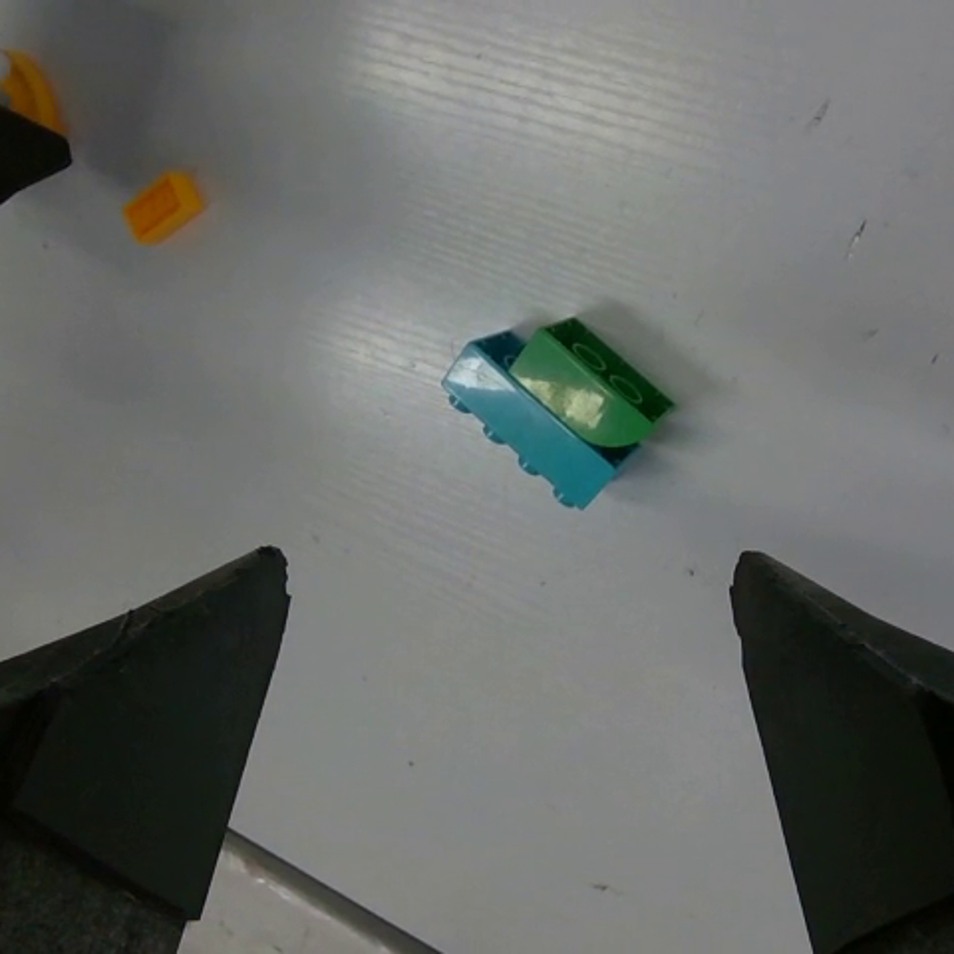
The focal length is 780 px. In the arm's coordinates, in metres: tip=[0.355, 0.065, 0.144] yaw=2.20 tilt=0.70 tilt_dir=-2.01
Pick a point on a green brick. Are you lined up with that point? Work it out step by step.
Green brick: pixel (595, 392)
Spot straight below the gripper: (669, 426)
Offset right in the picture ≈ -0.017 m
Offset up in the picture ≈ 0.016 m
Picture right, in the arm's axes = (cos(yaw), sin(yaw)) = (cos(2.20), sin(2.20)) = (-0.589, 0.808)
Picture up, in the arm's axes = (-sin(yaw), cos(yaw)) = (-0.808, -0.589)
Move = offset right × picture right + offset up × picture up = -0.017 × (-0.589, 0.808) + 0.016 × (-0.808, -0.589) = (-0.003, -0.023) m
New position = tip + move = (0.355, 0.065) + (-0.003, -0.023) = (0.352, 0.042) m
Length of the move = √((-0.003)² + (-0.023)²) = 0.023 m
Lined up (within 0.02 m)? 0.023 ≥ 0.02, so no
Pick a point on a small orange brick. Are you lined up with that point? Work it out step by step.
Small orange brick: pixel (171, 199)
Spot straight below the gripper: (669, 426)
Offset right in the picture ≈ -0.200 m
Offset up in the picture ≈ 0.079 m
Picture right, in the arm's axes = (cos(yaw), sin(yaw)) = (cos(2.20), sin(2.20)) = (-0.589, 0.808)
Picture up, in the arm's axes = (-sin(yaw), cos(yaw)) = (-0.808, -0.589)
Move = offset right × picture right + offset up × picture up = -0.200 × (-0.589, 0.808) + 0.079 × (-0.808, -0.589) = (0.054, -0.208) m
New position = tip + move = (0.355, 0.065) + (0.054, -0.208) = (0.409, -0.143) m
Length of the move = √(0.054² + (-0.208)²) = 0.215 m
Lined up (within 0.02 m)? 0.215 ≥ 0.02, so no
